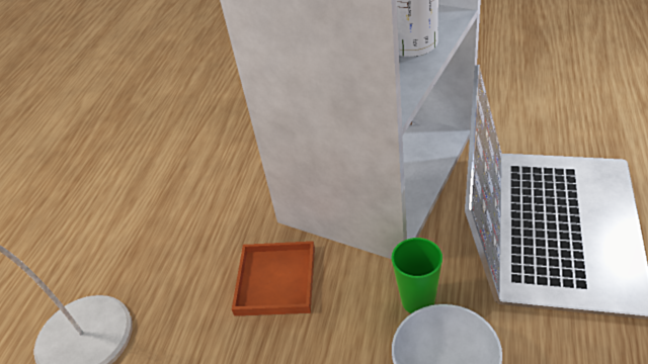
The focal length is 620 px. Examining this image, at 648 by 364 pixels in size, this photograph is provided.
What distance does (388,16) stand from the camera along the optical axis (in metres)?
0.710

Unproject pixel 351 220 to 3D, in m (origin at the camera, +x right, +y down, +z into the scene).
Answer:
(0.046, 0.063, 1.013)

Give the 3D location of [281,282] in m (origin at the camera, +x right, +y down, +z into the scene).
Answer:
(-0.068, 0.165, 1.023)

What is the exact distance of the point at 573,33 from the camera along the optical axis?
1.437m

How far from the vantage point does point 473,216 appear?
824 millimetres

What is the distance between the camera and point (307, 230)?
109.5 cm

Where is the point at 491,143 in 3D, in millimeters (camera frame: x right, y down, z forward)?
(286, -66, 1056)

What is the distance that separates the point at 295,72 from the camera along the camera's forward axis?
0.843 m

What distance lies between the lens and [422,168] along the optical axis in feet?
3.801

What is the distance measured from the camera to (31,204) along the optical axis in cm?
123.8

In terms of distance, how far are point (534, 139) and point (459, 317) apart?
1.524ft

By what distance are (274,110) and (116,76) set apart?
0.774 metres

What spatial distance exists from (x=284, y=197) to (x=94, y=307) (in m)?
0.352

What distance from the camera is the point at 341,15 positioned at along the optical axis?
2.430 feet

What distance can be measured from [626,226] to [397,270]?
412 mm

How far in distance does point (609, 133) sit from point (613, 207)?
0.208 meters

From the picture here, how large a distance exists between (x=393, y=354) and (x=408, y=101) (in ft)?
1.152

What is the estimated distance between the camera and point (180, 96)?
1.444 m
